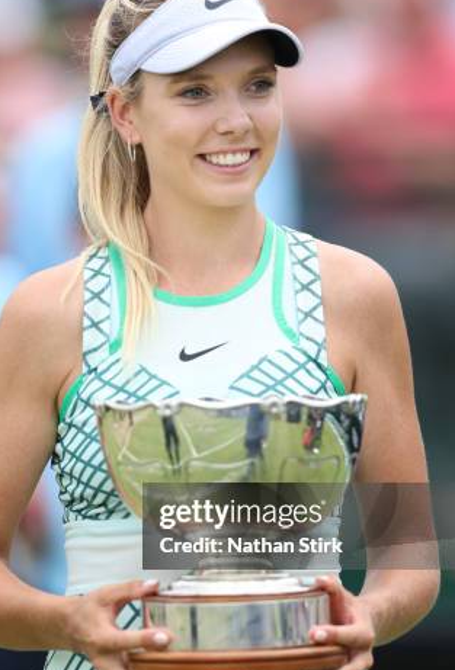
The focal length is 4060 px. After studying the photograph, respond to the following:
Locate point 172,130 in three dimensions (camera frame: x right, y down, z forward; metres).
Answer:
(-0.07, -0.28, 5.46)

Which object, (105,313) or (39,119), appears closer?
(105,313)

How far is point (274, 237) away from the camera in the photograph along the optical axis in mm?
5647

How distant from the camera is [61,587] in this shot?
10562mm

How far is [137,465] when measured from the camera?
16.1 feet

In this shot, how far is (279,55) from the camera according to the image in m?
5.49

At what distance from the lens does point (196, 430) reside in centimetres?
478

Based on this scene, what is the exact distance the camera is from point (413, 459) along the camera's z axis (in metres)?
5.58

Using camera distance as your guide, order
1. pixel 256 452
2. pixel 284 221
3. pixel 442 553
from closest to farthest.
pixel 256 452
pixel 442 553
pixel 284 221

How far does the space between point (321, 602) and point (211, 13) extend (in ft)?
3.21

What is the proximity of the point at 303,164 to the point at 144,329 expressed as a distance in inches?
300

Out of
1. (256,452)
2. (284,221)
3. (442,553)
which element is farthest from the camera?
(284,221)

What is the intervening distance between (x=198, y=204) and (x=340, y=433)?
0.74 m

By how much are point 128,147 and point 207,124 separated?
1.43 ft

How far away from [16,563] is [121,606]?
19.2 ft

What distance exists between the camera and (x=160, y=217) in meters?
5.67

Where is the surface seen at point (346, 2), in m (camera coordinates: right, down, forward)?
(0.39, -1.10, 13.47)

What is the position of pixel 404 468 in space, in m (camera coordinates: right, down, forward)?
(0.24, 0.18, 5.57)

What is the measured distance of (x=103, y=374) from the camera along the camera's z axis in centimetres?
534

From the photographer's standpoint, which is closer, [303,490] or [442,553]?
[303,490]

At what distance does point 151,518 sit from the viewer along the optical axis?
5005 millimetres

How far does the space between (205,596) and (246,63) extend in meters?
0.94

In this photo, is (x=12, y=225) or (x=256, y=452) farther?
(x=12, y=225)
